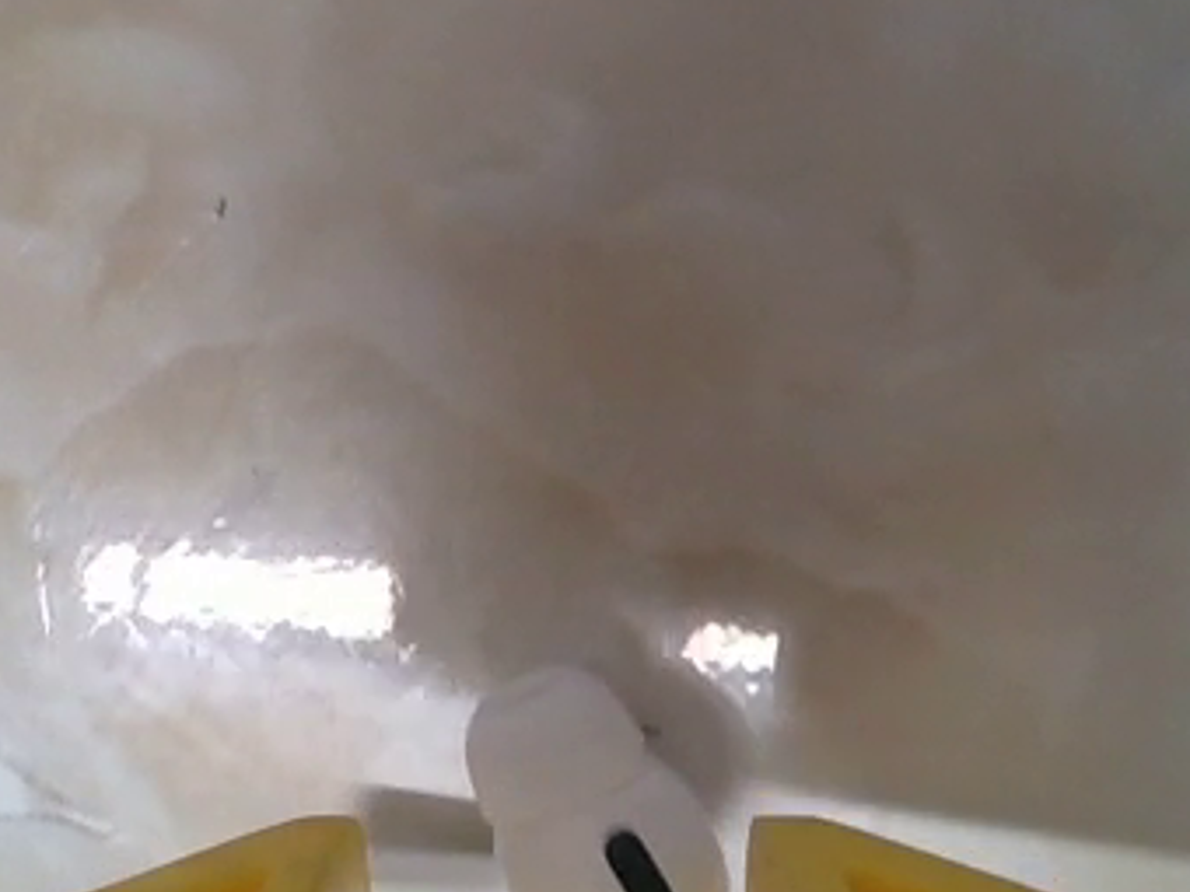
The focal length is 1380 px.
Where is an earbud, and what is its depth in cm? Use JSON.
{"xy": [607, 848], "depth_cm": 9.4}
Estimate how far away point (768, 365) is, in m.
0.091
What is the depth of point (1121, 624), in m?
0.092
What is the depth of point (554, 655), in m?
0.103
